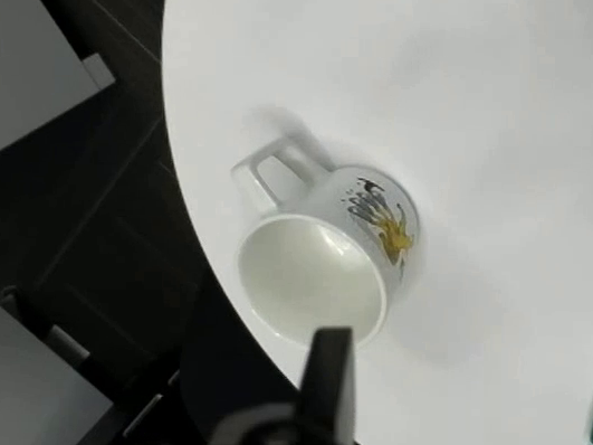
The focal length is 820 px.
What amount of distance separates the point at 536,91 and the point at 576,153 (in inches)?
1.70

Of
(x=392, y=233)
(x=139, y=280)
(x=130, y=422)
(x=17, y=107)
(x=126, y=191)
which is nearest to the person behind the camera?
(x=392, y=233)

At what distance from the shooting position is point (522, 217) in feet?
1.60

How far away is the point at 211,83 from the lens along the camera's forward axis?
538 mm

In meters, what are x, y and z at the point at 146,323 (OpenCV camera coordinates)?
(-0.300, 0.209, 1.731)

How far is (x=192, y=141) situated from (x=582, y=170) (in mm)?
257

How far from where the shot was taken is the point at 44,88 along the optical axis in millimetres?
1332

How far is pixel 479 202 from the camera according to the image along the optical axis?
1.631 ft

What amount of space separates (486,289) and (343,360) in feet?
1.32

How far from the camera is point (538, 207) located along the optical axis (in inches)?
18.92

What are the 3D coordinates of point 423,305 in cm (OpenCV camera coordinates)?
(8.7, 5.7, 55.2)

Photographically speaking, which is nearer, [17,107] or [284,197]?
[284,197]

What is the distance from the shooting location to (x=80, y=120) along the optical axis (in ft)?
5.04

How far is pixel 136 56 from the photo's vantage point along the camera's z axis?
141.8 cm

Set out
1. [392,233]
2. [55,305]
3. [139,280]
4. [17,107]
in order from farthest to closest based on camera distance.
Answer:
1. [55,305]
2. [139,280]
3. [17,107]
4. [392,233]

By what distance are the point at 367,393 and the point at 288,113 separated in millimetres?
223

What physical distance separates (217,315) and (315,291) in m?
0.50

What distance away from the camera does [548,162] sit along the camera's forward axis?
465mm

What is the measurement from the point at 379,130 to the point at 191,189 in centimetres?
15.2

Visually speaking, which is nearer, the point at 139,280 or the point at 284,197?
the point at 284,197

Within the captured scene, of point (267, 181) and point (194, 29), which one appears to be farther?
point (194, 29)

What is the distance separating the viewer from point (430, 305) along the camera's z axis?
55.0 cm

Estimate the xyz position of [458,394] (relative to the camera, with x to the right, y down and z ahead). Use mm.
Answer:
(116, 124, 576)
